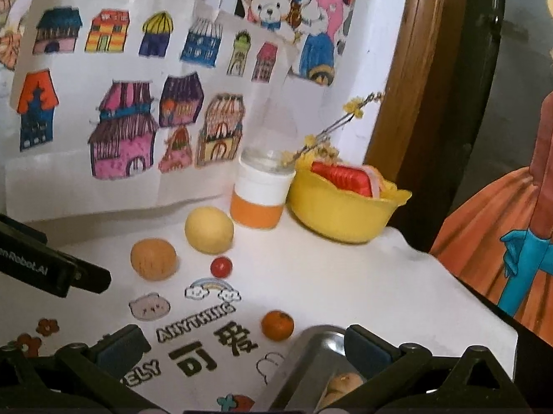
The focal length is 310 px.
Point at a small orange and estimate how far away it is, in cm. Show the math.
Position in the image: (278, 325)
Edge pixels: (264, 316), (290, 335)
Size in pixels = sqrt((290 - 264)^2 + (335 - 316)^2) = 32 px
Actual size: about 3.0 cm
Distance from the camera = focal length * actual size / size in pixels = 310 * 3.0 / 32 = 29.1 cm
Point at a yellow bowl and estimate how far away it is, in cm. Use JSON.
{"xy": [345, 216], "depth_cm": 43.5}
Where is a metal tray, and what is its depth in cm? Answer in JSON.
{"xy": [296, 387], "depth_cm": 23.8}
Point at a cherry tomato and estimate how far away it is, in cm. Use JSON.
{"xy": [220, 267], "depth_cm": 33.9}
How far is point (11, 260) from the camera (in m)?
0.13
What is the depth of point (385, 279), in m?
0.42
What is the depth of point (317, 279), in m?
0.39
